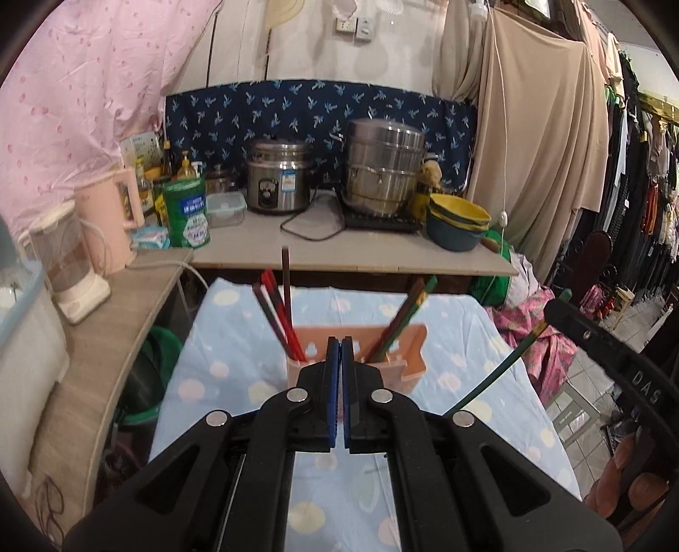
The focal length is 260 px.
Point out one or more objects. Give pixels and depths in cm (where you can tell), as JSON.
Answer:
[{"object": "pink holder", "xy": [408, 365]}, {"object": "blue spotted cloth", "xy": [238, 340], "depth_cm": 44.2}]

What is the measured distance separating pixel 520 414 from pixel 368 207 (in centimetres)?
73.9

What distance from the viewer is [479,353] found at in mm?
488

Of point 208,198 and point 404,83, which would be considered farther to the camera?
point 404,83

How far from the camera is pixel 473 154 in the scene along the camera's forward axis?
99.9cm

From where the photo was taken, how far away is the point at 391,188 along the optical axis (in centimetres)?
79.6

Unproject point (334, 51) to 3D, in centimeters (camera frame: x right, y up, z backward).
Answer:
(-2.8, 101.7, -85.9)

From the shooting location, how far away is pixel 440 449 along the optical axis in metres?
0.062

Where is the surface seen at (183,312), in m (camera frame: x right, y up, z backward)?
(-0.461, -0.108, -0.667)

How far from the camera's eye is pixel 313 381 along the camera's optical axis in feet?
0.304

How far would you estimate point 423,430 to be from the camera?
0.202 feet

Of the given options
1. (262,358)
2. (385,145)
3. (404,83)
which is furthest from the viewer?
(404,83)

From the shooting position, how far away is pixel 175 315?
661 mm

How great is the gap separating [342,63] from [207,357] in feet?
4.072

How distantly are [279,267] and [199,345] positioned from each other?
0.299 metres

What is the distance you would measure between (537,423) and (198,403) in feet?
1.977

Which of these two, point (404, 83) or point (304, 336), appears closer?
point (304, 336)

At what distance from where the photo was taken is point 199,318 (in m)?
0.472
